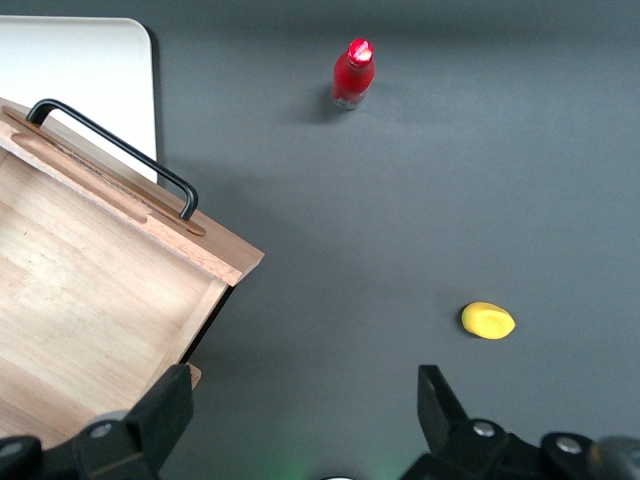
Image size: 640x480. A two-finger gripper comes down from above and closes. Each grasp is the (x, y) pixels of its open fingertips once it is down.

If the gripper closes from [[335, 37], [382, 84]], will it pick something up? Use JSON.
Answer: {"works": true}

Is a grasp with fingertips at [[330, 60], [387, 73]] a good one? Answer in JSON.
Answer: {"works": true}

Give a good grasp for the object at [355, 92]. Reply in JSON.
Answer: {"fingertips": [[326, 61], [392, 69]]}

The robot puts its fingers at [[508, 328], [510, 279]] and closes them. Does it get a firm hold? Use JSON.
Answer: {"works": false, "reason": "slips"}

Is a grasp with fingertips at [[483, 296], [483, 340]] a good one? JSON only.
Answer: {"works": true}

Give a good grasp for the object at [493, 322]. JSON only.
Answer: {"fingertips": [[482, 342], [485, 294]]}

